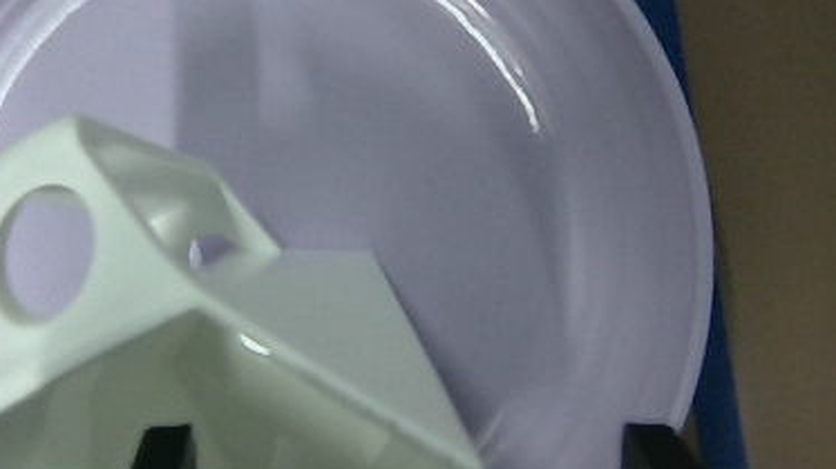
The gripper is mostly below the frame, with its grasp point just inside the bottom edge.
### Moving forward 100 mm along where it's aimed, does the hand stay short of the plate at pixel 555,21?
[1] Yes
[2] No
[2]

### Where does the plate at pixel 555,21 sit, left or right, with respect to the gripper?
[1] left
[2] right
[2]

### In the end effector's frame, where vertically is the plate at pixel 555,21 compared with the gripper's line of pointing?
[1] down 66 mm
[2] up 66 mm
[2]

